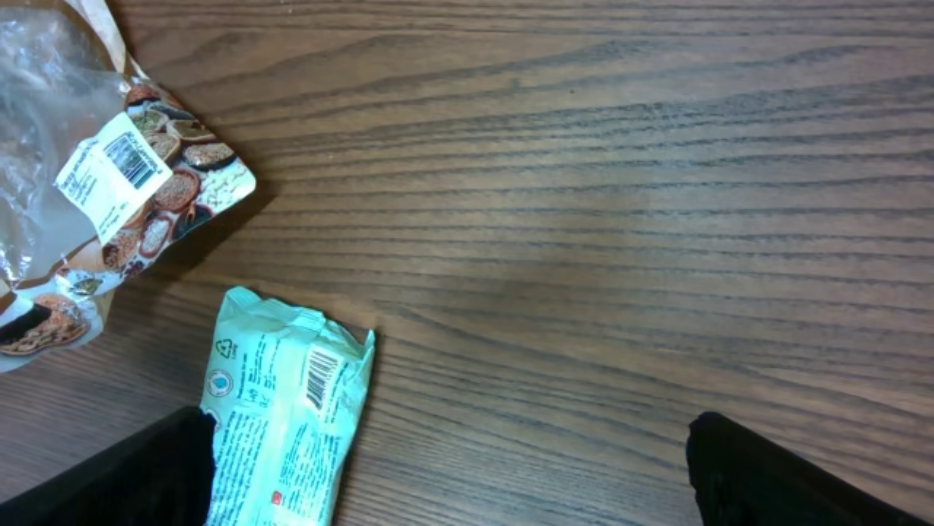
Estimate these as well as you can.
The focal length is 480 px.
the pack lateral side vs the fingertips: left
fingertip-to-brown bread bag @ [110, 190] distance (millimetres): 201
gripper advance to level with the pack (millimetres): 88
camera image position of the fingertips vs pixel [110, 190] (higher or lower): lower
